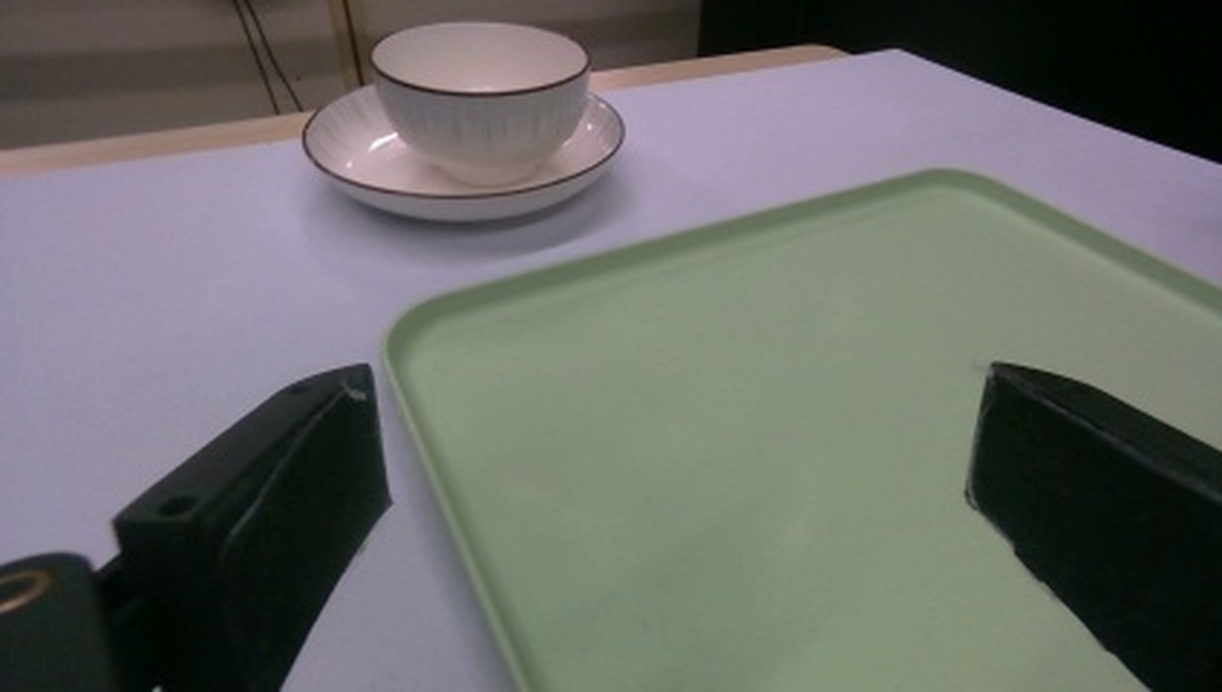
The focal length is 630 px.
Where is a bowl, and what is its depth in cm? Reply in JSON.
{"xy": [491, 61], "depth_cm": 37.2}
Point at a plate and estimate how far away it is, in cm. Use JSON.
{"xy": [358, 151], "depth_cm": 37.2}
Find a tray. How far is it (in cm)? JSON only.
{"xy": [690, 402], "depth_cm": 24.1}
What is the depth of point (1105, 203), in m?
0.403
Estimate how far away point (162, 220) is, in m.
0.317
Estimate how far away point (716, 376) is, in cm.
25.3
